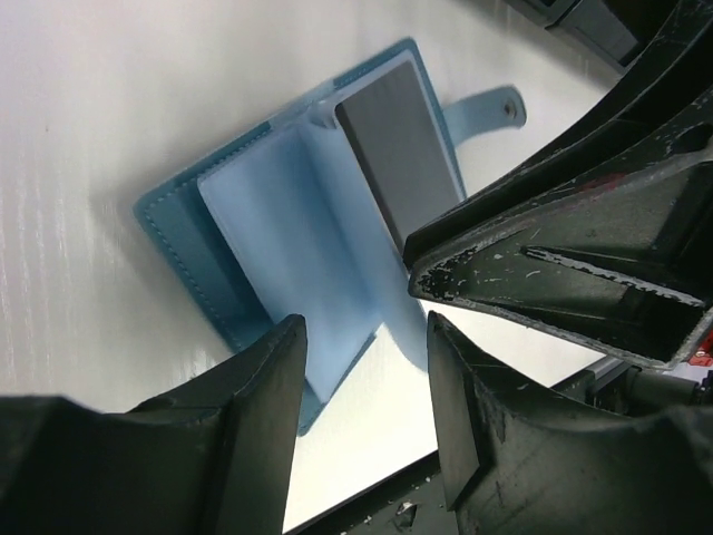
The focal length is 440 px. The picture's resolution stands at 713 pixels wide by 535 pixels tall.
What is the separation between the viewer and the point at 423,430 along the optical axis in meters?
0.25

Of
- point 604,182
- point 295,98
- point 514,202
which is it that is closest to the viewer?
point 604,182

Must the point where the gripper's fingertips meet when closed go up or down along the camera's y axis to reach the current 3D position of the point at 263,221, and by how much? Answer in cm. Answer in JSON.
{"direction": "up", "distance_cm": 3.6}

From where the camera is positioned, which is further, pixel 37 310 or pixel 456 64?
pixel 456 64

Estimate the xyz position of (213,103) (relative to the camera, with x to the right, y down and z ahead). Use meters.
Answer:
(-0.051, -0.056, 0.148)

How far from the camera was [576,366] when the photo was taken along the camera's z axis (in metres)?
0.39

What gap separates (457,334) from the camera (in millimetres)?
120

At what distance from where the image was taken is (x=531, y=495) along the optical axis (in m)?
0.06

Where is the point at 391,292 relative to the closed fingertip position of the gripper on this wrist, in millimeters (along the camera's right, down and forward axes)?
(12, -8, 48)

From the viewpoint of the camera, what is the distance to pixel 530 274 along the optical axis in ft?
0.42

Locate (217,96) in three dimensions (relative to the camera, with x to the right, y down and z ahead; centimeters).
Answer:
(-5.0, -5.9, 14.9)

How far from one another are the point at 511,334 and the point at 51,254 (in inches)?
10.60

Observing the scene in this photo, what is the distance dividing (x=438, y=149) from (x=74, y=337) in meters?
0.17

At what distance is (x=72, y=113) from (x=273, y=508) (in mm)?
119

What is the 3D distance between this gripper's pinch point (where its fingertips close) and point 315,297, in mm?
37

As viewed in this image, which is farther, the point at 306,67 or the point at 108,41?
the point at 306,67

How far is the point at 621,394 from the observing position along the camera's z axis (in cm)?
43.9

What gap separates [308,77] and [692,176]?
0.13 m

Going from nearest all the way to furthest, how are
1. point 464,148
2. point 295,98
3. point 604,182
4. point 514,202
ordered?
point 604,182, point 514,202, point 295,98, point 464,148

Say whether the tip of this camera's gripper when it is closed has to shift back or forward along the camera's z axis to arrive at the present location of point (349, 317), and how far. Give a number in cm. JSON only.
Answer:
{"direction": "forward", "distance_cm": 4.5}

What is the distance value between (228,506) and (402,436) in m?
0.18

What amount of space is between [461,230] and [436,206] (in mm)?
82

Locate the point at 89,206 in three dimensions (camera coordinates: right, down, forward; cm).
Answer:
(-8.0, -1.8, 12.6)

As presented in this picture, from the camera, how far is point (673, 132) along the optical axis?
0.10 metres

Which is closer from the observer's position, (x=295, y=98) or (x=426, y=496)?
(x=295, y=98)

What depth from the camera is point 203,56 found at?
14.4 centimetres

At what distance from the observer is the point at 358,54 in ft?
0.62
